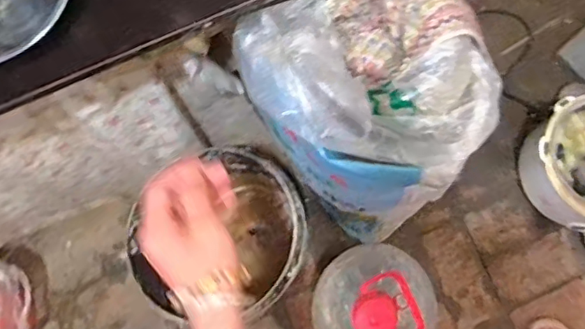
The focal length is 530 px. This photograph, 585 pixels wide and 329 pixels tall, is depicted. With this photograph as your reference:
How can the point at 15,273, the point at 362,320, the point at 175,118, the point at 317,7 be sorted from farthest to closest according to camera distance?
the point at 15,273 → the point at 175,118 → the point at 362,320 → the point at 317,7

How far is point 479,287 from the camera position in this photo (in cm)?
124.3

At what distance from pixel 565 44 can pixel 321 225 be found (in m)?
0.789

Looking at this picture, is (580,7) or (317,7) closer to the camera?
(317,7)

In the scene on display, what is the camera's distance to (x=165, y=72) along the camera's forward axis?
92.6 centimetres

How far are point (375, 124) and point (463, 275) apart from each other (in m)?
0.753

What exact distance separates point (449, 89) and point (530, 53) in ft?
2.720

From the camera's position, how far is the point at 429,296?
1.054m

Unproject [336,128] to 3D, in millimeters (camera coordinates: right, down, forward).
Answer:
(55, -44, 645)

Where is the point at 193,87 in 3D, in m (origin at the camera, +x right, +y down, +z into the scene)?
(-0.196, -0.160, 1.106)

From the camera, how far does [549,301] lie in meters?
1.230

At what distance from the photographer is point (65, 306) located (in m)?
1.327

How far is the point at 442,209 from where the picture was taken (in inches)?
49.28

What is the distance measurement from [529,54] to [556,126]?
31.2 centimetres

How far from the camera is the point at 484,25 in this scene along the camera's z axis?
134.3cm

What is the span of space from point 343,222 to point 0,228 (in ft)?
2.452

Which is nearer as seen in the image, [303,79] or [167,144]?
[303,79]

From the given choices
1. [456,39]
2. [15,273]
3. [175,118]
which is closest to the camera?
[456,39]

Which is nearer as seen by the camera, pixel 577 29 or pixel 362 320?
pixel 362 320

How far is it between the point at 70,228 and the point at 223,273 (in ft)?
3.362

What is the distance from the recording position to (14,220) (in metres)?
1.236

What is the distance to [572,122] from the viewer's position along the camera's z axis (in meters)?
1.093

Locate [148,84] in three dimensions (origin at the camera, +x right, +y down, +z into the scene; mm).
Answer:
(-226, -132, 881)
